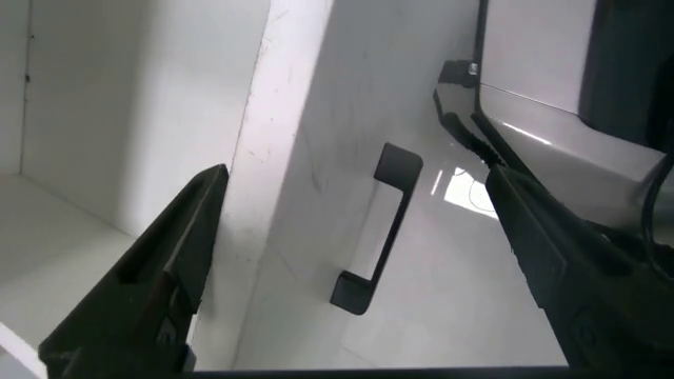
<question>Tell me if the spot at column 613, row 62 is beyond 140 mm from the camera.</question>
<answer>yes</answer>
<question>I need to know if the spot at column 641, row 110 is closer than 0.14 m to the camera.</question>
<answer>no</answer>
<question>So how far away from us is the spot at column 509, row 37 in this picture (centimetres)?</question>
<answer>34.1 cm</answer>
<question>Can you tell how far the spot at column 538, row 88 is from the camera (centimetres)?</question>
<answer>34.6 cm</answer>
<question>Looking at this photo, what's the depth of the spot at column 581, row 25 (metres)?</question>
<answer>0.322 m</answer>
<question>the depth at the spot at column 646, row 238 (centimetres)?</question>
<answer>33.2 cm</answer>
